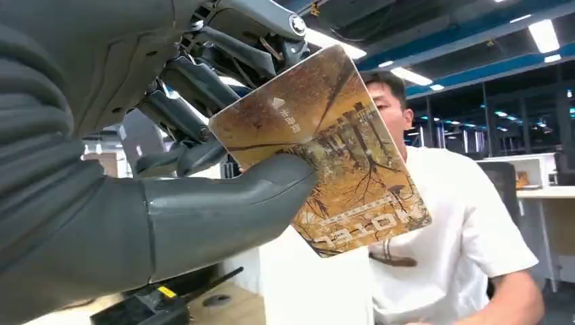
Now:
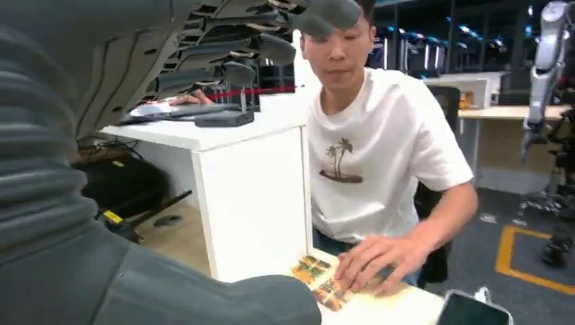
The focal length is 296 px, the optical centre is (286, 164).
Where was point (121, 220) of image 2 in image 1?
[173, 295]
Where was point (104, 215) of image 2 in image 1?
[158, 290]
